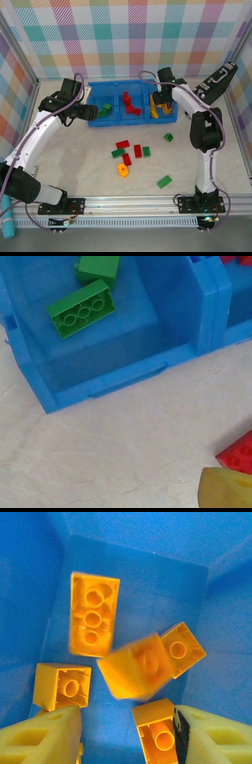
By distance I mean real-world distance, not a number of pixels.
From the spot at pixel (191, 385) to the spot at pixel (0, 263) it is 22 centimeters.
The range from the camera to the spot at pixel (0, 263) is 23 centimeters.
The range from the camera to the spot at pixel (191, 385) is 33 centimeters.
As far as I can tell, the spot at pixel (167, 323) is 32 centimeters from the camera.
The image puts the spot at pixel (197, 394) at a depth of 33 centimeters.
